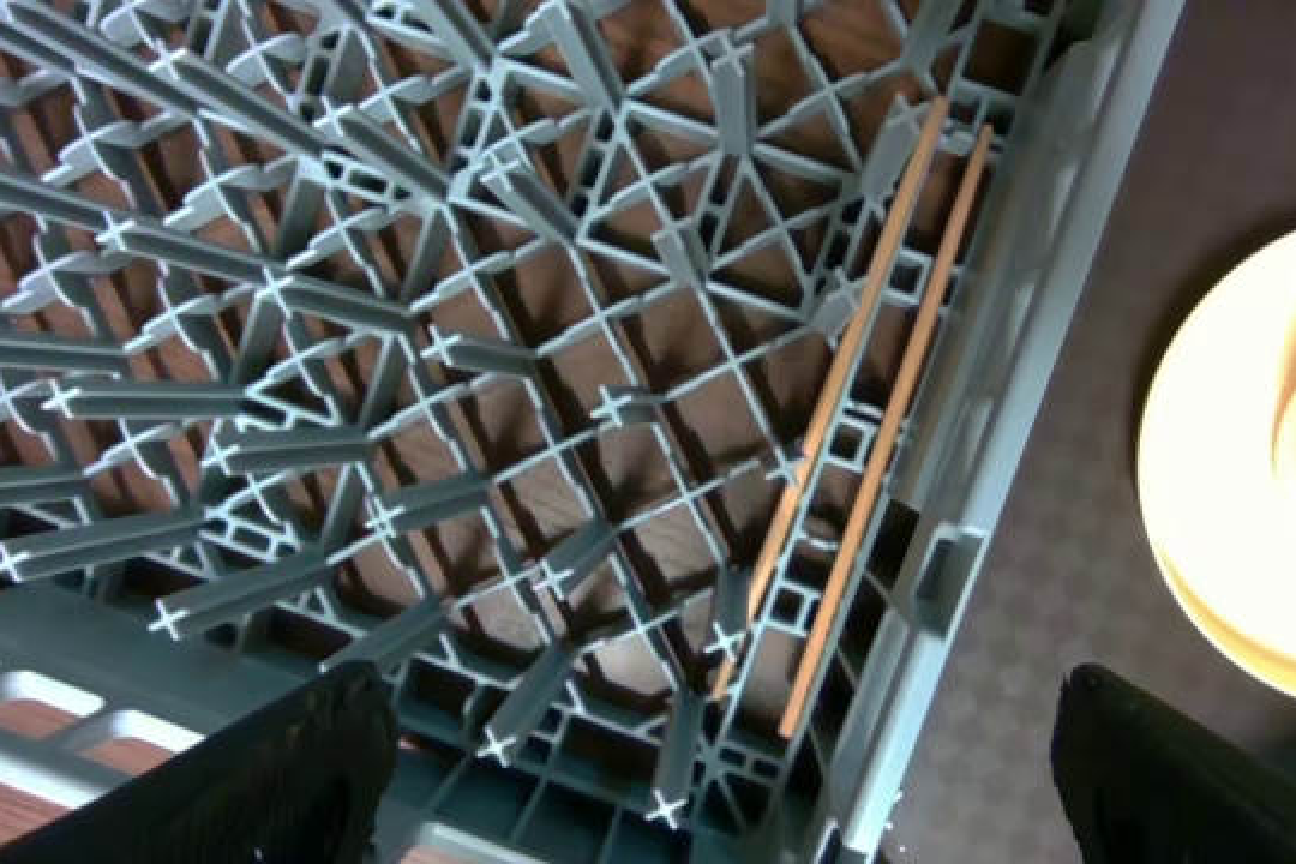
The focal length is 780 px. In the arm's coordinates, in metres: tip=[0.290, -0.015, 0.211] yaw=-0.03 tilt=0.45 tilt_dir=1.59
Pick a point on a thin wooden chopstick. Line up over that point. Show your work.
Thin wooden chopstick: pixel (925, 327)
Going straight down, the gripper lands at: (725, 513)
Gap right in the image ≈ 0.074 m
Gap up in the image ≈ 0.073 m
Image right, in the arm's axes = (cos(yaw), sin(yaw)) = (cos(-0.03), sin(-0.03)) = (1.000, -0.030)
Image up, in the arm's axes = (-sin(yaw), cos(yaw)) = (0.030, 1.000)
Move = gap right * image right + gap up * image up = 0.074 * (1.000, -0.030) + 0.073 * (0.030, 1.000) = (0.076, 0.071) m
Goal = tip + move = (0.290, -0.015) + (0.076, 0.071) = (0.366, 0.056) m
Distance to move = sqrt(0.076^2 + 0.071^2) = 0.104 m
Lined up before moving (within 0.02 m)? 0.104 >= 0.02, so no
